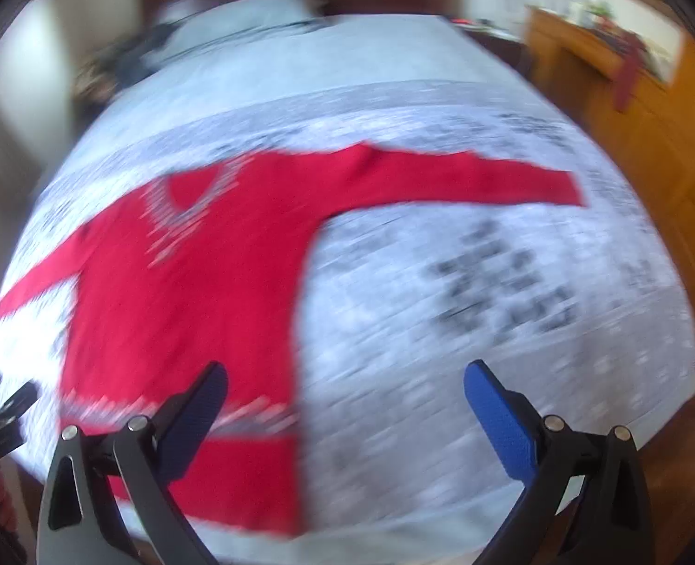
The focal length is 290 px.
The depth of point (240, 198) is 41.3 cm.
The camera sees point (173, 392) at a depth of 26.0 cm.
The camera is separated from point (221, 511) by 20.3 cm.
The depth of point (435, 407) is 24.8 cm.
Relative to the camera, point (412, 232) sits at a depth of 34.6 cm.
Along the camera's viewing axis, point (537, 347) is 26.4 cm out.
Point (389, 184) sits 38.7 cm from the camera.
